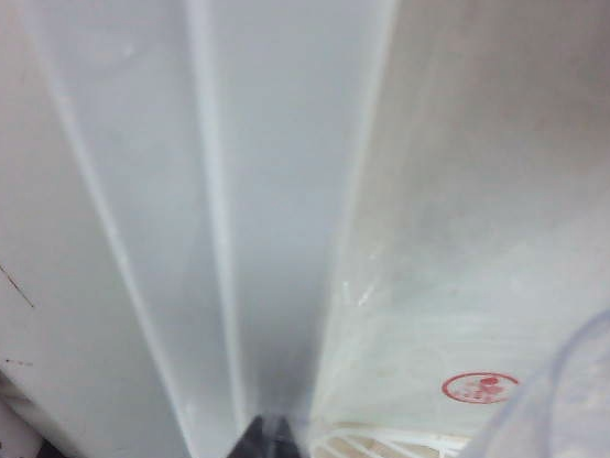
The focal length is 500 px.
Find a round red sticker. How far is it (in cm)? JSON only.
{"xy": [481, 386], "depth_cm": 17.2}
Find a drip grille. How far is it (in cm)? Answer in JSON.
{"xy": [383, 453], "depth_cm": 20.1}
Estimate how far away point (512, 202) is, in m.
0.104
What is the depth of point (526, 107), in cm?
8.8
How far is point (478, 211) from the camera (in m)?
0.107
